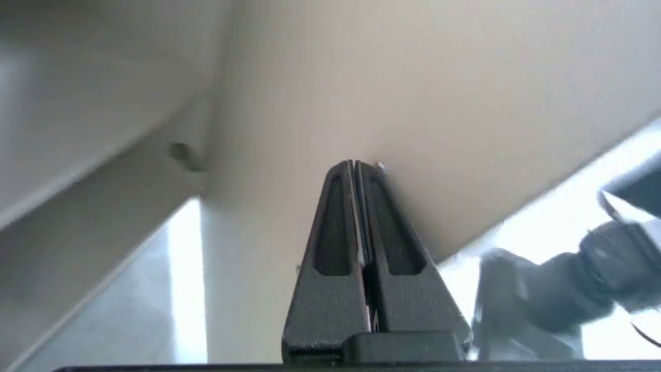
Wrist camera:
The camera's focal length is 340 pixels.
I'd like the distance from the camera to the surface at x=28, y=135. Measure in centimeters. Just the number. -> 34.7
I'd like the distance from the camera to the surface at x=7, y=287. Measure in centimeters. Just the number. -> 48.1
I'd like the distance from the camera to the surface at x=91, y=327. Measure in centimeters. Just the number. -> 59.9
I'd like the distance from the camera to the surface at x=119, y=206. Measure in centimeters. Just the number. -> 61.5
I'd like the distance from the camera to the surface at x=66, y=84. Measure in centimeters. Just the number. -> 39.8
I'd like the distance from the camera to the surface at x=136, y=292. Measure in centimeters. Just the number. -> 66.0
